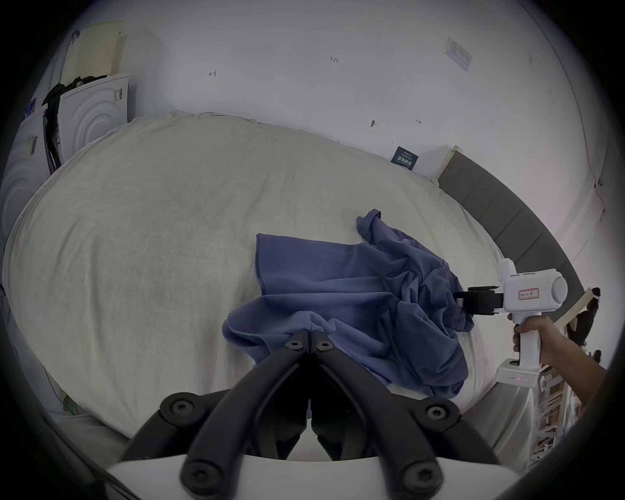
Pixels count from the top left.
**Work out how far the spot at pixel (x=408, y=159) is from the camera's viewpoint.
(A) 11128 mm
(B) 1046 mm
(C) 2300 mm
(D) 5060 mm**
(B) 1046 mm

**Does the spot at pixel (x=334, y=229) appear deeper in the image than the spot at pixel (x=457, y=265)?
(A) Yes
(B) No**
(B) No

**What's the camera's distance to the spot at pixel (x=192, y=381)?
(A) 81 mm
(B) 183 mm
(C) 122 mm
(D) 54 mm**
(C) 122 mm

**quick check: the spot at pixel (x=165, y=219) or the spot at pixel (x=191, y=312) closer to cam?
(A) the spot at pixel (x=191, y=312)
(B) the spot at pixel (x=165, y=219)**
(A) the spot at pixel (x=191, y=312)

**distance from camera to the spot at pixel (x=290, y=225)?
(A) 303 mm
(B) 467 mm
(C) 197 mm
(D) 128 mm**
(A) 303 mm

